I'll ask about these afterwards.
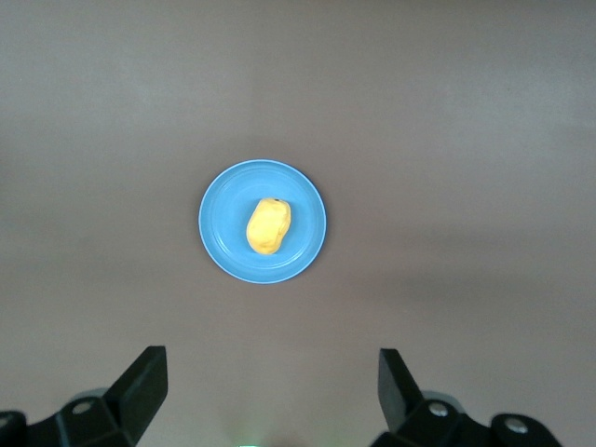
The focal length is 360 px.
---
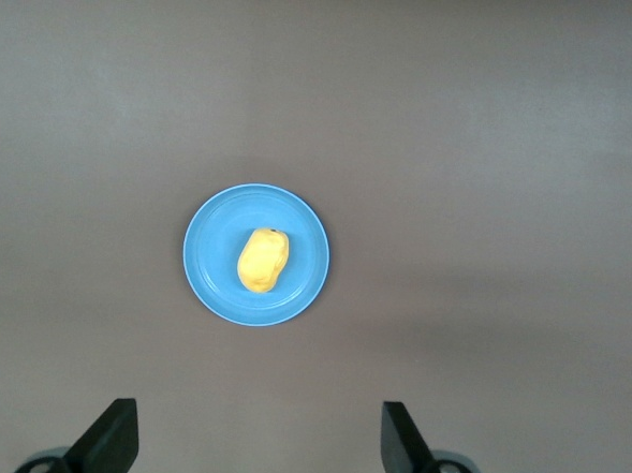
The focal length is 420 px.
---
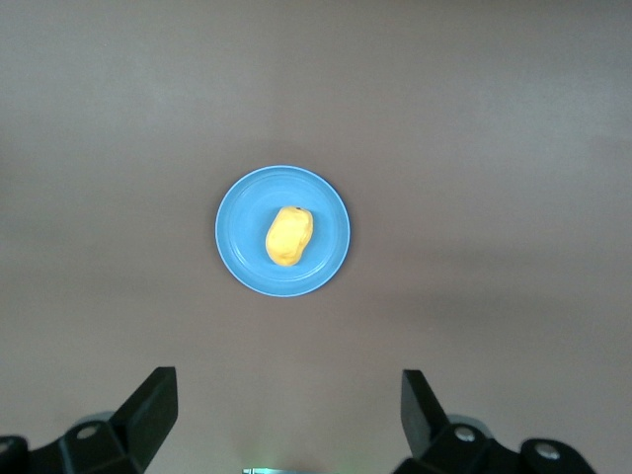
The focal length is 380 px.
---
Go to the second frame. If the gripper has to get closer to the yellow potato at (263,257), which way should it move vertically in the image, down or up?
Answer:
up
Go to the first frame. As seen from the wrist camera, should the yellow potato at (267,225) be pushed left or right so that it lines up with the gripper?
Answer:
right
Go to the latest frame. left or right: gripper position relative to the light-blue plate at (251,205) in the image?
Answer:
right
